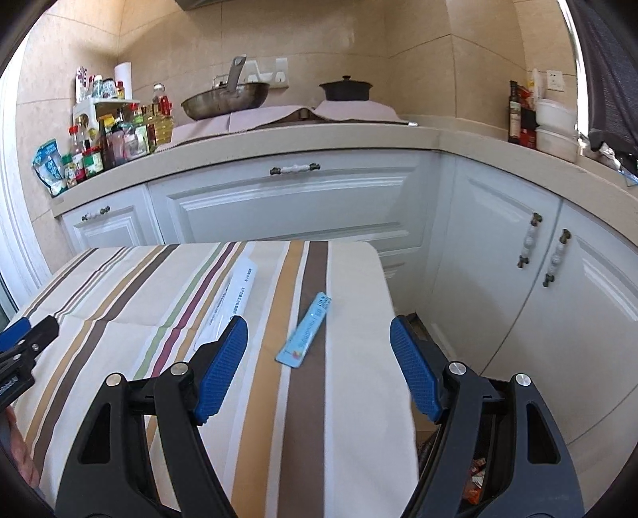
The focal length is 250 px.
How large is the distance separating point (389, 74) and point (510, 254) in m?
1.000

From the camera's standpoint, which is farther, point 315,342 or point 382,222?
point 382,222

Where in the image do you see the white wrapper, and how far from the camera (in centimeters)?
(231,298), 25.2 centimeters

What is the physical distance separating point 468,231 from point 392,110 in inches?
17.86

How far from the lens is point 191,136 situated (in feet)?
1.873

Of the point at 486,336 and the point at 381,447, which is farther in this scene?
the point at 486,336

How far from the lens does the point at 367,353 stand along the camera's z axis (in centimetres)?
20.6

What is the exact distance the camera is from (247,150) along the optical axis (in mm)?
504

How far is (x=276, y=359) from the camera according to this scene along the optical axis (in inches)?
7.95

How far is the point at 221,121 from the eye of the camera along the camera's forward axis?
23.78 inches

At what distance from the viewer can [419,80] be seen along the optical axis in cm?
71.7

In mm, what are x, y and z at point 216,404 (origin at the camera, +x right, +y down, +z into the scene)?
(-37, 52, 71)

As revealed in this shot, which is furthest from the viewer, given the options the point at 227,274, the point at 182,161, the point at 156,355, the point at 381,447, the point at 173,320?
the point at 182,161

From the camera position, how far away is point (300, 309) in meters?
0.262

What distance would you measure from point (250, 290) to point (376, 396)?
180mm

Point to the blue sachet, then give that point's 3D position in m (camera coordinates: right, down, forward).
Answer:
[307, 330], at (-0.011, 0.068, 0.224)

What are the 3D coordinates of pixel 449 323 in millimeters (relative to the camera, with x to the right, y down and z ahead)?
(417, 212, 693)

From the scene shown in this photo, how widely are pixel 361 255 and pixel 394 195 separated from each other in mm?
370

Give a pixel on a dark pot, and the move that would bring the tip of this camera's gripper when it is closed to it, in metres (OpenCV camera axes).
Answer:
(347,89), offset (0.092, -0.610, 0.565)

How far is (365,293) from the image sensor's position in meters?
0.280
